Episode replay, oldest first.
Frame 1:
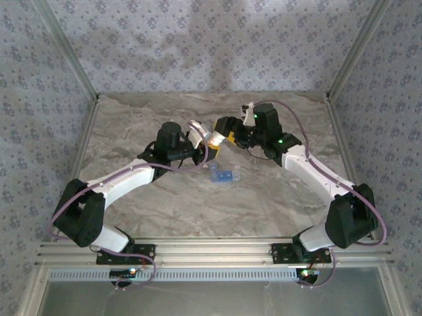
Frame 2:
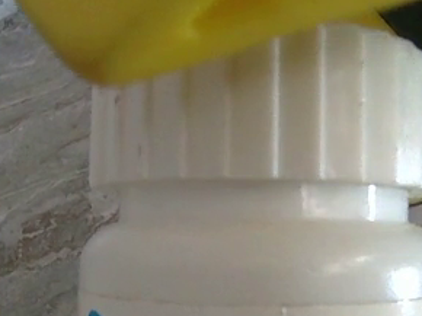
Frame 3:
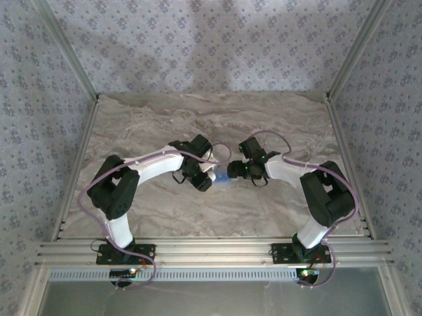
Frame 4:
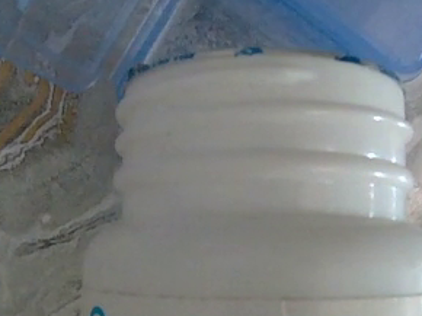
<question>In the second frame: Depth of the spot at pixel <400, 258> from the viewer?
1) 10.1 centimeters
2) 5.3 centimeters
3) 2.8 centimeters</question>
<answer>2)</answer>
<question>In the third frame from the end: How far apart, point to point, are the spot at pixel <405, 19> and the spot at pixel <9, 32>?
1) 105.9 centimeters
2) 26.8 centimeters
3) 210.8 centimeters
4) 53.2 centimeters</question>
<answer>4)</answer>
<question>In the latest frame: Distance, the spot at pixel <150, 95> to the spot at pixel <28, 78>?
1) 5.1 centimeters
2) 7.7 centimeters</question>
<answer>1)</answer>
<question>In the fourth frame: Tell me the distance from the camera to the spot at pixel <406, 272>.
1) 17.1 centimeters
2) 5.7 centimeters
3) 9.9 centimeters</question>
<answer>2)</answer>
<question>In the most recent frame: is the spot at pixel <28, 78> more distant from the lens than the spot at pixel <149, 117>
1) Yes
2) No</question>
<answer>1)</answer>
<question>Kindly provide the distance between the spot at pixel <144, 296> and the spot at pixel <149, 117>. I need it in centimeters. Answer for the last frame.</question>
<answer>1.9 centimeters</answer>
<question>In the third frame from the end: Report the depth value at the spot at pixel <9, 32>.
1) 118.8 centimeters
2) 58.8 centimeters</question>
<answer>2)</answer>
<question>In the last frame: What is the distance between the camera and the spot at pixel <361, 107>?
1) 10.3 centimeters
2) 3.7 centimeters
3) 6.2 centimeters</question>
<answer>3)</answer>
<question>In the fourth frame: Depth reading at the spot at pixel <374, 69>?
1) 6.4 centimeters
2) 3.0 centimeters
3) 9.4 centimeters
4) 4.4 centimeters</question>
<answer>1)</answer>
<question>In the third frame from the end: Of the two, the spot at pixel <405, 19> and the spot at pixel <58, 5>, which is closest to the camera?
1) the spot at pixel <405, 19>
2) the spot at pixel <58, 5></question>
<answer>2)</answer>
